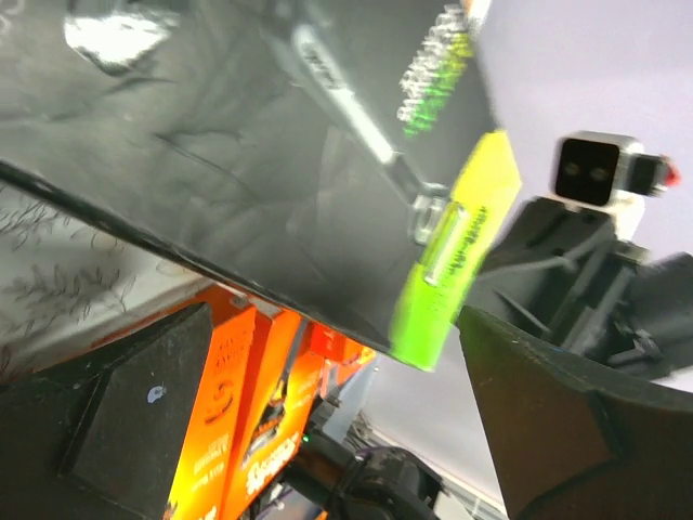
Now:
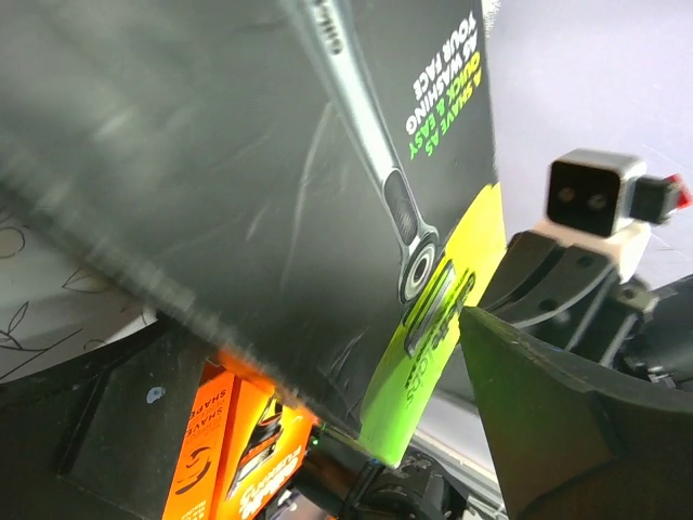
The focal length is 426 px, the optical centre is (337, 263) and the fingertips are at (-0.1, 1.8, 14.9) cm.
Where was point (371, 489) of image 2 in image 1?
[356, 481]
